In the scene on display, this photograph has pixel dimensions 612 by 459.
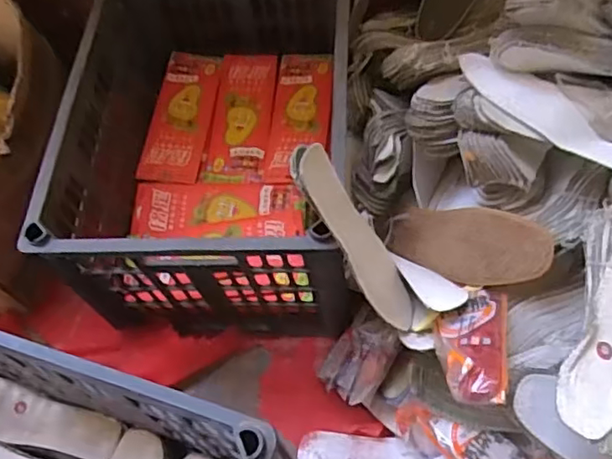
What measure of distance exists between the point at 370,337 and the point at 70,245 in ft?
1.170

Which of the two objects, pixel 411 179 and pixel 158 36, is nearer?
pixel 411 179

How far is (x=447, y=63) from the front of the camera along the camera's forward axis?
73.0cm

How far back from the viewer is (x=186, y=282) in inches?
28.20

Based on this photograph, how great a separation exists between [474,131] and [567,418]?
0.302 meters

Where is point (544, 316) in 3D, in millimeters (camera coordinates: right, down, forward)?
(240, 87, 599)

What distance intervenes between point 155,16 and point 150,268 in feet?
1.487

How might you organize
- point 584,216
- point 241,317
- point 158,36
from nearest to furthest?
point 584,216, point 241,317, point 158,36

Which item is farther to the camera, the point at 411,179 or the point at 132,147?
the point at 132,147

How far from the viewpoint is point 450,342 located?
576 mm

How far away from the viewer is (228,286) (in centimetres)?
72.3

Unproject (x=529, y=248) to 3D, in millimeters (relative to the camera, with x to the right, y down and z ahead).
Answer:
(219, 19, 584)

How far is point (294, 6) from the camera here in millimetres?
924

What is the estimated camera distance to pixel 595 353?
51.8 cm

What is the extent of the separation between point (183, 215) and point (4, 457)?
37.7cm

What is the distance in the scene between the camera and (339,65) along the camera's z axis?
69.7 centimetres

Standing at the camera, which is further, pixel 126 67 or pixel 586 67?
pixel 126 67

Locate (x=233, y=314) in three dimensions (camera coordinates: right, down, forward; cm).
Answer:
(-9.7, 11.4, 79.6)

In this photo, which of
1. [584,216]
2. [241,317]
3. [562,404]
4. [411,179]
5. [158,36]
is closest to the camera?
[562,404]

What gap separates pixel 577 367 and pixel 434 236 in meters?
0.212

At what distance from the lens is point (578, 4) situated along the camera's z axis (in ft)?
2.064

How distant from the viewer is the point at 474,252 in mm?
626

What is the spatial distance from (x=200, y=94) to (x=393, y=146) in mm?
379
